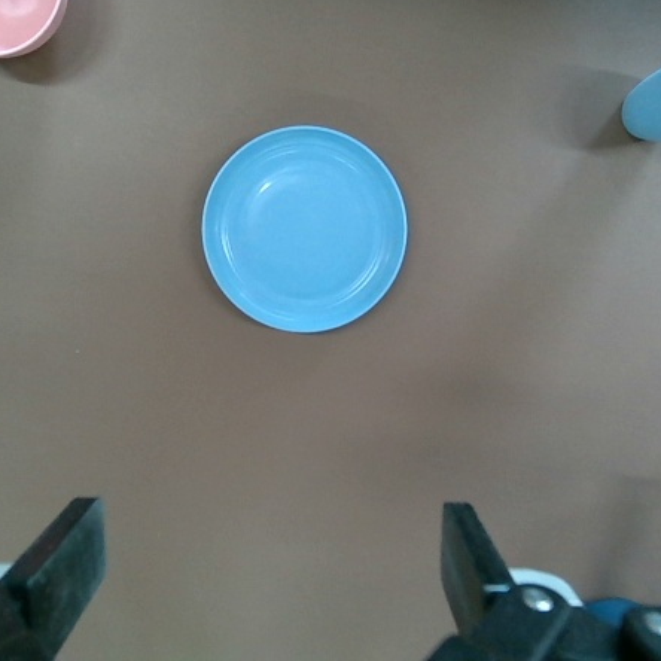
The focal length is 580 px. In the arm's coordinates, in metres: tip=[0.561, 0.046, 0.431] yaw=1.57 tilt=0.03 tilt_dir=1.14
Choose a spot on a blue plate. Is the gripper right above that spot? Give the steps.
Blue plate: pixel (304, 228)
Going straight down, the gripper lands at: (289, 311)
Gap right in the picture ≈ 0.016 m
Gap up in the picture ≈ 0.082 m
Picture right, in the arm's axes = (cos(yaw), sin(yaw)) = (cos(1.57), sin(1.57)) = (0.001, 1.000)
Picture up, in the arm's axes = (-sin(yaw), cos(yaw)) = (-1.000, 0.001)
Move = gap right * picture right + gap up * picture up = 0.016 * (0.001, 1.000) + 0.082 * (-1.000, 0.001) = (-0.082, 0.016) m
Target = tip + move = (0.561, 0.046) + (-0.082, 0.016) = (0.479, 0.062) m
Length of the move = sqrt((-0.082)^2 + 0.016^2) = 0.084 m
Lined up (within 0.02 m)? 0.084 >= 0.02, so no
